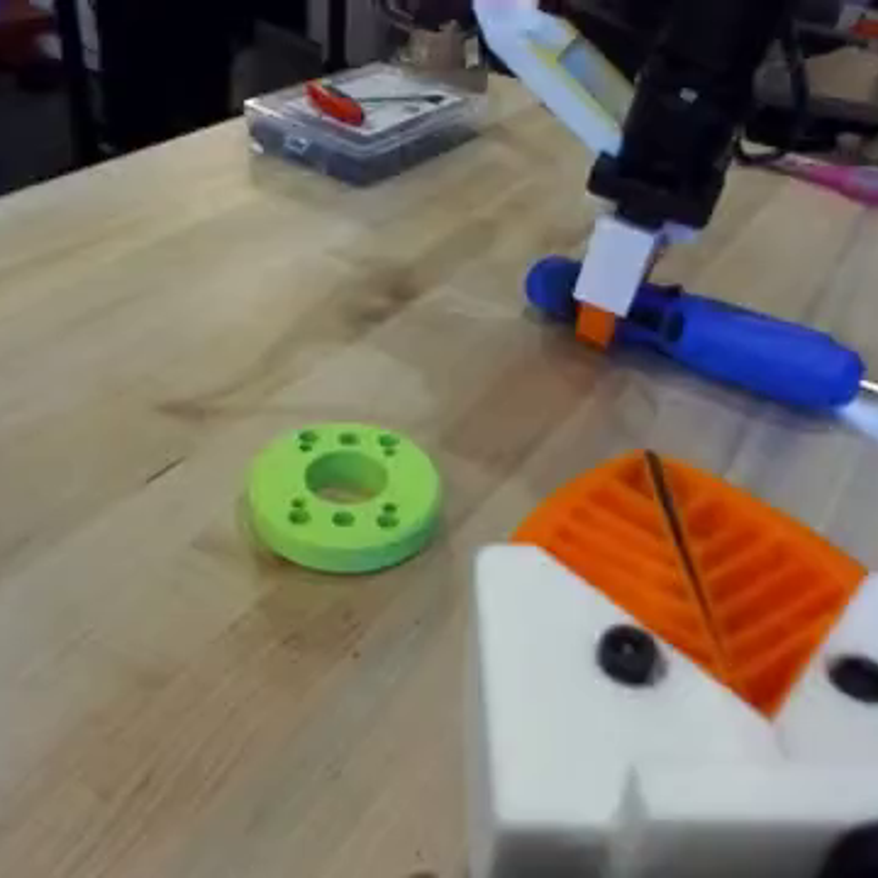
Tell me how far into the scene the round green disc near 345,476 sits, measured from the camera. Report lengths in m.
~0.428 m

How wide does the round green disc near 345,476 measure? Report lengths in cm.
~8.5 cm

